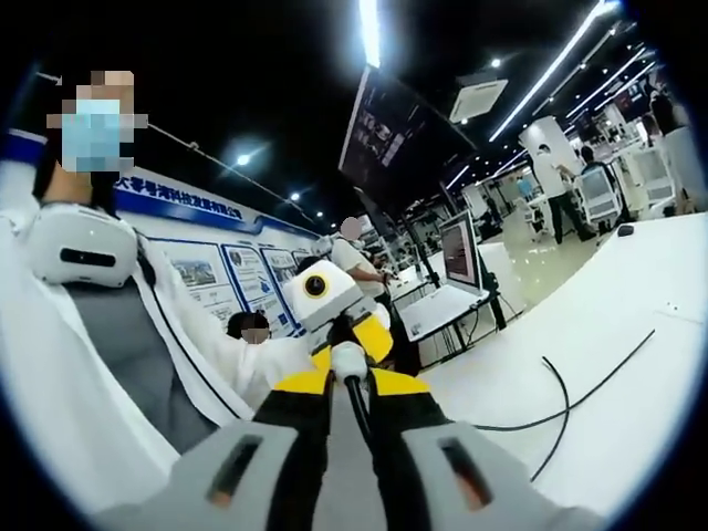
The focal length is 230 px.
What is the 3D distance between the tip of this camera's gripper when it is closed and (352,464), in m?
0.252

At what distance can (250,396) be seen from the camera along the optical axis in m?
0.318

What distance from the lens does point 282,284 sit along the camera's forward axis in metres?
3.027

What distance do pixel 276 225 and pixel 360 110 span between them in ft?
11.250

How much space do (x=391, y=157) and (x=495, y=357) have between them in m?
0.684

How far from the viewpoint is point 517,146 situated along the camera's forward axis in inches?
176.27

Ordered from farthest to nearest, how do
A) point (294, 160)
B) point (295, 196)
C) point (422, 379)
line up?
point (295, 196), point (294, 160), point (422, 379)

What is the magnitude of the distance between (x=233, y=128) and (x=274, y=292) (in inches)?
79.25

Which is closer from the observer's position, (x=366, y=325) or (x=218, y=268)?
(x=366, y=325)

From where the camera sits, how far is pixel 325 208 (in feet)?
16.244

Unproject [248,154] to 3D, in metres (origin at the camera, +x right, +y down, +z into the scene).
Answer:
(-1.324, -1.419, 2.498)

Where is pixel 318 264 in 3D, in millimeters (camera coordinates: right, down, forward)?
(-40, -2, 262)

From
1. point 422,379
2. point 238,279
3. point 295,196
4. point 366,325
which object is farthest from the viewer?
point 295,196

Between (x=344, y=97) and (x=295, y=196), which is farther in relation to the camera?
(x=295, y=196)

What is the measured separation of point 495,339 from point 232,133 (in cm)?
286.9

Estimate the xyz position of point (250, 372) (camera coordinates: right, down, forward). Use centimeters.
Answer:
(-17.1, 17.7, 33.5)

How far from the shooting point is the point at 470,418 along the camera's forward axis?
35.7 centimetres

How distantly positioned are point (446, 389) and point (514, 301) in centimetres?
190.9

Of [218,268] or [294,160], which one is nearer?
[218,268]

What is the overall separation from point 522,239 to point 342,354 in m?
5.554

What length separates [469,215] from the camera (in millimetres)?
580

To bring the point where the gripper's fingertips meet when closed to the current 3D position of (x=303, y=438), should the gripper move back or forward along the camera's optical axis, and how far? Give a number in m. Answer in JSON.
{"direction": "back", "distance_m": 0.070}

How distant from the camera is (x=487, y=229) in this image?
5.533 metres

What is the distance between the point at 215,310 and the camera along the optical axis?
1655 millimetres

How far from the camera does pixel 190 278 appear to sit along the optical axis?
1554 mm

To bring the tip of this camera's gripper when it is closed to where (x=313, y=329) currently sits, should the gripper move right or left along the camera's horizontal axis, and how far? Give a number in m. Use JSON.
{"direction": "left", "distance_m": 0.049}

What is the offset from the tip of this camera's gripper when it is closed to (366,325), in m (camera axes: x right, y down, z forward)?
(0.006, -0.016, 0.050)
